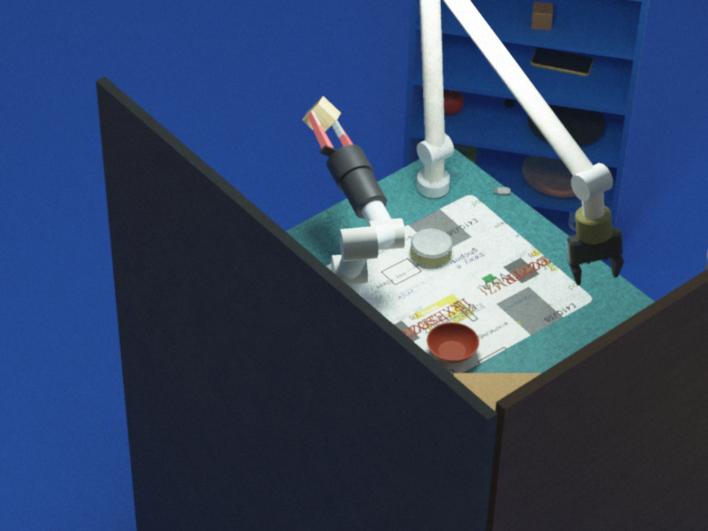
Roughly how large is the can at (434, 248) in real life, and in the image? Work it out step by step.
Actual size ≈ 8.3 cm
Opposite edges: (410, 248), (451, 248)
Apparent size = 451 - 410 = 41 px
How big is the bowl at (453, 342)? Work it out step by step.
Actual size ≈ 10.1 cm
Opposite edges: (426, 342), (479, 342)
Apparent size = 479 - 426 = 53 px
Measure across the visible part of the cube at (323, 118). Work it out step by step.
Actual size ≈ 5.3 cm
Opposite edges: (312, 107), (331, 126)
Apparent size = √((331 - 312)² + (126 - 107)²) = 27 px
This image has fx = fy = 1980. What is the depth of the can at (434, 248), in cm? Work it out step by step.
Distance from the camera = focal length · actual size / apparent size = 1980 · 8.3 / 41 = 400.8 cm
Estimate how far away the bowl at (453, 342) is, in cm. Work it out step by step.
Distance from the camera = focal length · actual size / apparent size = 1980 · 10.1 / 53 = 377.3 cm
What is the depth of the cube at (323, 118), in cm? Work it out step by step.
Distance from the camera = focal length · actual size / apparent size = 1980 · 5.3 / 27 = 388.7 cm
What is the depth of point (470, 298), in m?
3.934
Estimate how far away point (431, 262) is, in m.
3.981
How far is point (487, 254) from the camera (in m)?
4.026
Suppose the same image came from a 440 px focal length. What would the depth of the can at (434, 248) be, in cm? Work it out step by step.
Distance from the camera = focal length · actual size / apparent size = 440 · 8.3 / 41 = 89.1 cm
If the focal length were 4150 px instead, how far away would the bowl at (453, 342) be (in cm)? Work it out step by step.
Distance from the camera = focal length · actual size / apparent size = 4150 · 10.1 / 53 = 790.8 cm
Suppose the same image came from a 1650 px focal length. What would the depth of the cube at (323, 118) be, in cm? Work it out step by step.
Distance from the camera = focal length · actual size / apparent size = 1650 · 5.3 / 27 = 323.9 cm
